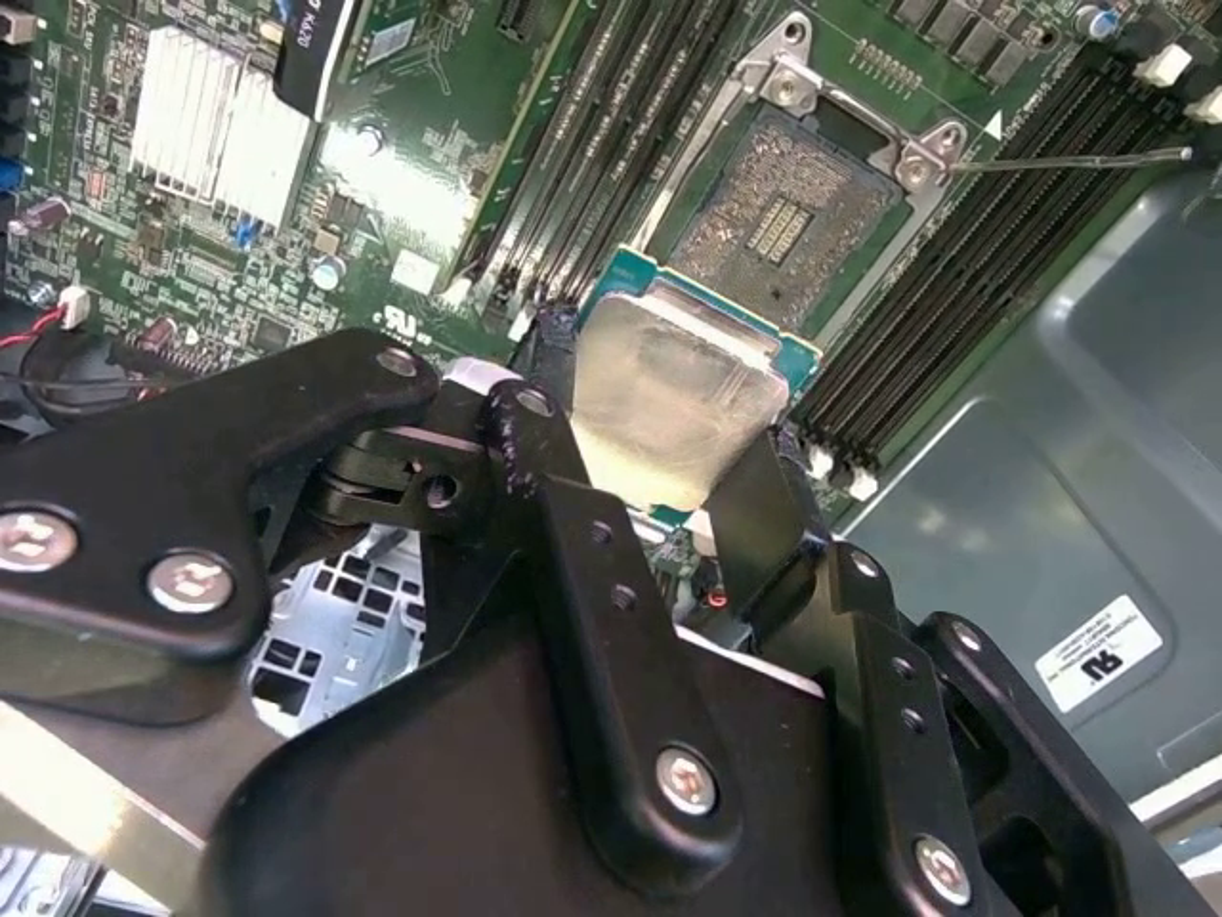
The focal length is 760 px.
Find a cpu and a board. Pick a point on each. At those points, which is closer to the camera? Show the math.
Cpu: at (676, 383), depth ≈ 14.4 cm
Board: at (440, 79), depth ≈ 21.3 cm
Depths: 14.4 < 21.3
Closer: cpu
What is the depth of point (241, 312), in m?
0.255
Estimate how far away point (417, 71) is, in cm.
21.1
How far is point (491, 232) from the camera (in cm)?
22.7
